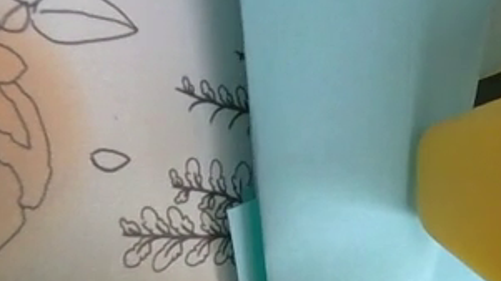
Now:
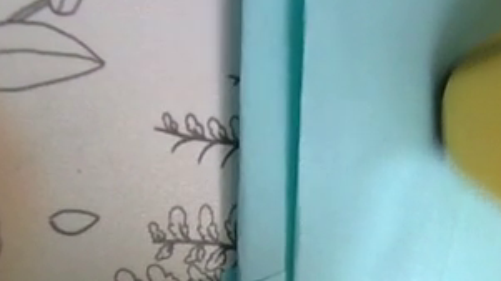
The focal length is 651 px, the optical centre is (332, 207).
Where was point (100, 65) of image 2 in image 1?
[134, 31]
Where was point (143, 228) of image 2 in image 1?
[165, 174]
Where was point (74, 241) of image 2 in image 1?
[109, 177]
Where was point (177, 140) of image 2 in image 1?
[193, 101]
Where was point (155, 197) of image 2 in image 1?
[175, 147]
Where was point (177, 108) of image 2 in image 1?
[193, 74]
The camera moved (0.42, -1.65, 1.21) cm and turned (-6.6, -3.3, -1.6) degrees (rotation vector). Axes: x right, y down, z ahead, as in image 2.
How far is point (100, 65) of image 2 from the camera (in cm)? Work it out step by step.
In image 1: (134, 31)
Lens distortion: small
Corrected for the turn = (134, 31) rotated by (6.6, 3.3, 1.6) degrees = (174, -54)
Shift in y = -54 - 65 = -119 px
Pixels from centre = -54 - 207 = -261 px
Depth = (focal length * move down - pixels from centre * move ahead) / shift = (651 * (-1.65) - (-261) * 1.21) / (-119) = (-1074.15 - (-315.81)) / (-119) = -758.34 / (-119) = 6.4 cm
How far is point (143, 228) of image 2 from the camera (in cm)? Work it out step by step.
In image 1: (165, 174)
Lens distortion: small
Corrected for the turn = (165, 174) rotated by (6.6, 3.3, 1.6) degrees = (205, 95)
Shift in y = 95 - 228 = -133 px
Pixels from centre = 95 - 207 = -112 px
Depth = (focal length * move down - pixels from centre * move ahead) / shift = (651 * (-1.65) - (-112) * 1.21) / (-133) = (-1074.15 - (-135.52)) / (-133) = -938.63 / (-133) = 7.1 cm
